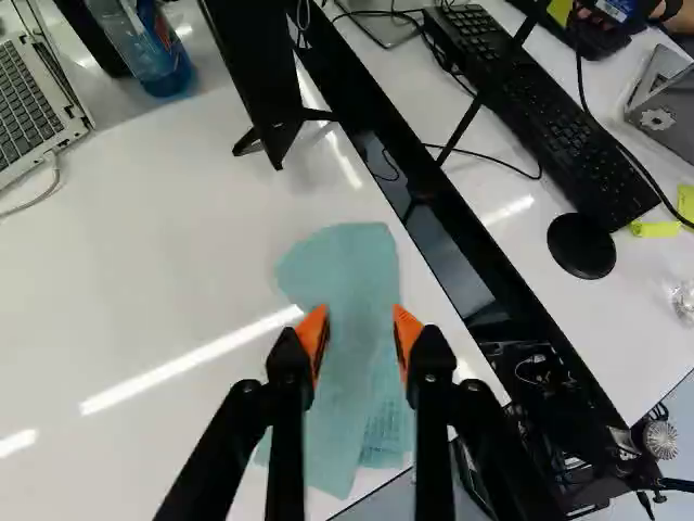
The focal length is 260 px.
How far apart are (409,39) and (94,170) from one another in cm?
51.2

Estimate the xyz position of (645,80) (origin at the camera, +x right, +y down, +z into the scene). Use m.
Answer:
(0.461, -0.304, 0.391)

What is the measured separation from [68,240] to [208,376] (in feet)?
0.82

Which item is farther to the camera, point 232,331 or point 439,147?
point 439,147

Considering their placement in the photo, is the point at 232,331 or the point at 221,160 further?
the point at 221,160

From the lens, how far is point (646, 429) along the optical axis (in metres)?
0.57

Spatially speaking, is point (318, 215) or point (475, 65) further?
point (475, 65)

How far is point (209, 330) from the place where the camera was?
0.29m

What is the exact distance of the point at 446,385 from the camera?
12.5 centimetres

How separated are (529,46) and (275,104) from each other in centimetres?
47.3

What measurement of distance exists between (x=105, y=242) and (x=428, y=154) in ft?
1.41

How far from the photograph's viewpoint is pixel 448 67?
15.78 inches

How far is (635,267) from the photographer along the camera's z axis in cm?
32.3

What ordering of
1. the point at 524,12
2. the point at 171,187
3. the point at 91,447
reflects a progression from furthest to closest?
the point at 524,12 → the point at 171,187 → the point at 91,447

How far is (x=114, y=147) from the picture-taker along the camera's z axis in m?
0.35

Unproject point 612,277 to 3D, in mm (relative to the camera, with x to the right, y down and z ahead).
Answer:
(317, 8, 318)

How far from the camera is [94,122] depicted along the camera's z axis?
14.25 inches

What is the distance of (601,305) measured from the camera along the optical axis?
1.007 ft

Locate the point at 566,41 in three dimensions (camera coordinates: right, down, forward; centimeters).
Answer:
(36.6, -40.1, 43.7)

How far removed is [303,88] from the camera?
39.5 cm

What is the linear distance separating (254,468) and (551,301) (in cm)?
37.0

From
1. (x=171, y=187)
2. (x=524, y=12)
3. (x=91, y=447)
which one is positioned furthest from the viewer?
(x=524, y=12)

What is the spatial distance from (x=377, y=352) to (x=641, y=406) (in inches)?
11.77
